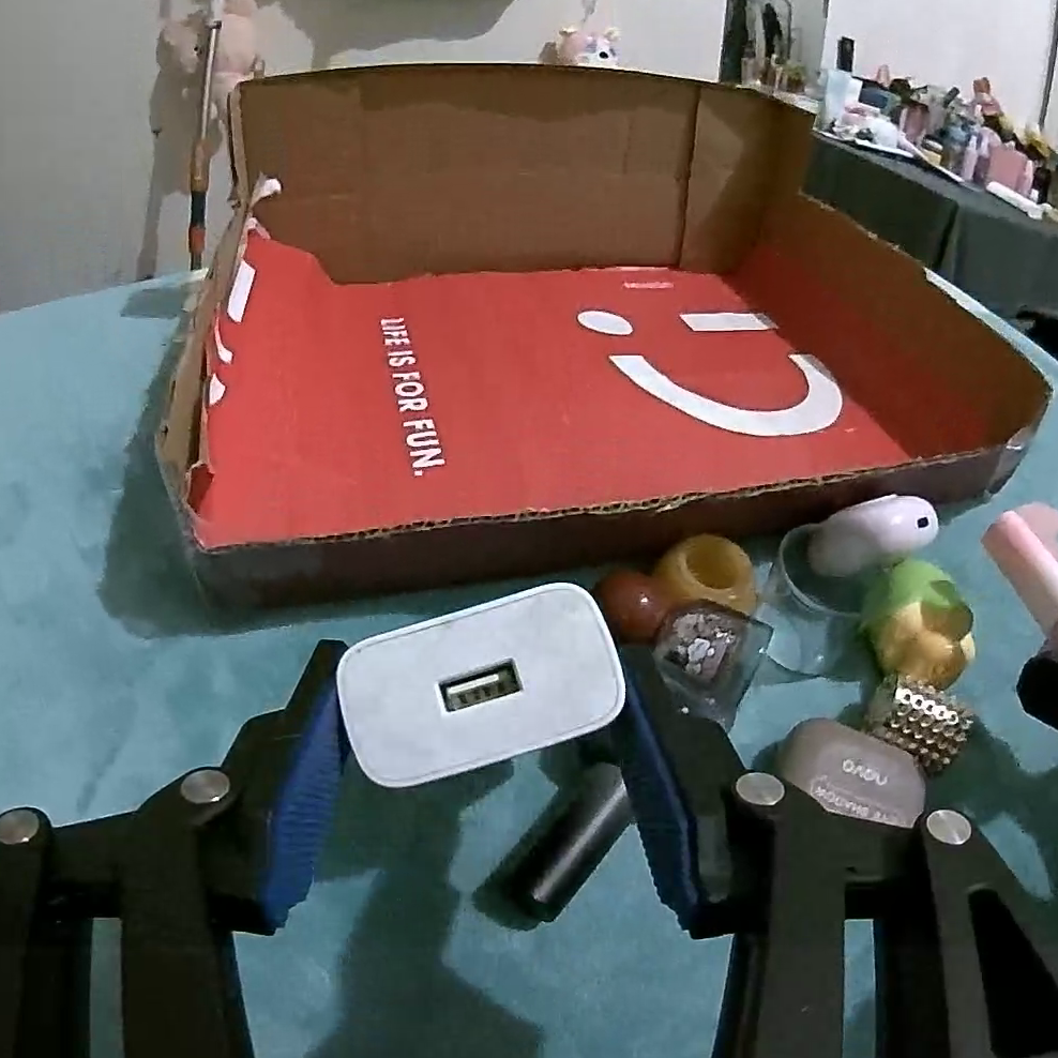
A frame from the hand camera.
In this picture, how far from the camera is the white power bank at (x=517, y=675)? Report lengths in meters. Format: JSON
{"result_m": 0.101}

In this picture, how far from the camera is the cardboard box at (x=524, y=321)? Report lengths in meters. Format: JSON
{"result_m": 0.356}

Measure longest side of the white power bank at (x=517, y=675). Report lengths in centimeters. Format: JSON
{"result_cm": 4.5}

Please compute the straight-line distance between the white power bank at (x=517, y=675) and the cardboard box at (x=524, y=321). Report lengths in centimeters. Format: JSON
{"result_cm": 28.3}

